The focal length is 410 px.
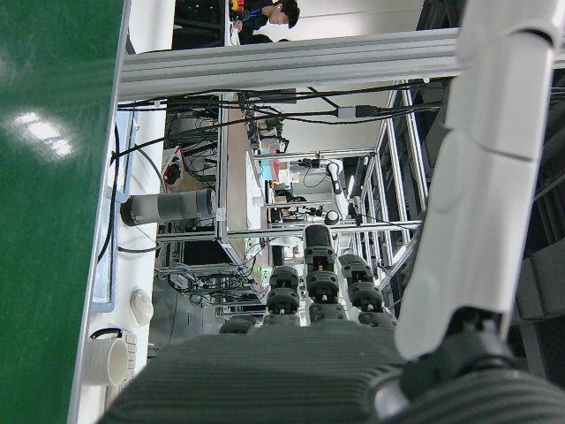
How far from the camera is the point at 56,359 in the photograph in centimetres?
27.3

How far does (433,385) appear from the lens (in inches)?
3.72

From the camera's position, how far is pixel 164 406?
0.306ft

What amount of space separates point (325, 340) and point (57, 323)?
231 mm

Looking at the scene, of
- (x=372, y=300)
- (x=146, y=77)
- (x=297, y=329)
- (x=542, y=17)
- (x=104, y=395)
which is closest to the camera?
(x=542, y=17)

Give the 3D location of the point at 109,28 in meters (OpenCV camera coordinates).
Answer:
(-0.161, -0.173, 0.378)

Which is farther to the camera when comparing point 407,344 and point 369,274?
point 369,274

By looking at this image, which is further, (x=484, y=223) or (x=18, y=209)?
(x=18, y=209)

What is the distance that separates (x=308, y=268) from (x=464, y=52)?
172 mm

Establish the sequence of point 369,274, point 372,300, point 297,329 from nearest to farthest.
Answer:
point 297,329, point 372,300, point 369,274

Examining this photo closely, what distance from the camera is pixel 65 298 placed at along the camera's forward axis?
0.289 metres

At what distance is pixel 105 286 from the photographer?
0.875 meters

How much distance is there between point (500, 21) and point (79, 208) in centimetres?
30.5

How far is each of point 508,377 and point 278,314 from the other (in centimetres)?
17.4

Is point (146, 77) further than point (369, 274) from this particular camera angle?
Yes

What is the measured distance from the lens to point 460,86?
0.102m

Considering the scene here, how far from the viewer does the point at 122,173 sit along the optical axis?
927 mm

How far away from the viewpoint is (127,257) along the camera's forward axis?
1029 mm

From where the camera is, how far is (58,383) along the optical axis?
27.4 centimetres

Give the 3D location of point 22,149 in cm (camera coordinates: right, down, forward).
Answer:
(-16.0, -4.0, 24.9)

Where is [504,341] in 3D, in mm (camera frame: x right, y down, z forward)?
(50, 29, 93)

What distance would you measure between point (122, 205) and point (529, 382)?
1023 millimetres

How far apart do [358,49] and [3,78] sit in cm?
43.5
